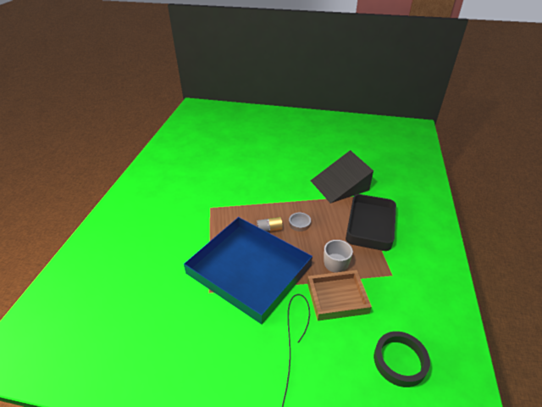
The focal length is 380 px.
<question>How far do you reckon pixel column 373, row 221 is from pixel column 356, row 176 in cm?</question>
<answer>About 14.5 centimetres</answer>
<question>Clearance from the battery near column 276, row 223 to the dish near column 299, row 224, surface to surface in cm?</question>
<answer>About 2.2 centimetres</answer>
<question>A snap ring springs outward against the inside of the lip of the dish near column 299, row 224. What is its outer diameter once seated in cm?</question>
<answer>About 5.0 centimetres</answer>
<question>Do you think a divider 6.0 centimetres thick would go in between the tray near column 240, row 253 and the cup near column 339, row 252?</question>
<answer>No</answer>
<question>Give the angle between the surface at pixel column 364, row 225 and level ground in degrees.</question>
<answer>About 0°</answer>
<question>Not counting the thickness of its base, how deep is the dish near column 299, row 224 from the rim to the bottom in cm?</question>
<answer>About 1.1 centimetres</answer>
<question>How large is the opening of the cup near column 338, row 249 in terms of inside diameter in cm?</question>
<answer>About 5.8 centimetres</answer>
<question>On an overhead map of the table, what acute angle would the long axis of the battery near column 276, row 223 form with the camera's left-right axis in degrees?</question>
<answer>About 11°</answer>
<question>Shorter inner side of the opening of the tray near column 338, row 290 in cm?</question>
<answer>About 8.0 centimetres</answer>
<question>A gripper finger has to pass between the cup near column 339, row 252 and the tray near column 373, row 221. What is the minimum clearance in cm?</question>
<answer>About 4.3 centimetres</answer>
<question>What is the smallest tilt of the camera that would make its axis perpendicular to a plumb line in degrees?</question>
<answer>About 41°</answer>
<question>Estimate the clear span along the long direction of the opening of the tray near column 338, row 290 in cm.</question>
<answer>About 9.6 centimetres</answer>
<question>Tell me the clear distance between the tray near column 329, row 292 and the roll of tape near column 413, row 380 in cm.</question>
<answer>About 6.0 centimetres</answer>
